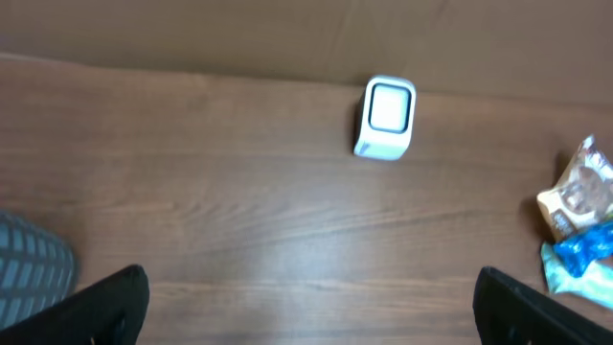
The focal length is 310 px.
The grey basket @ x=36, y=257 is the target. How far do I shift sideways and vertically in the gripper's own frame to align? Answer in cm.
left by 29.4 cm and down by 15.6 cm
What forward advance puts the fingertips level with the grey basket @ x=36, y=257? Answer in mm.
187 mm
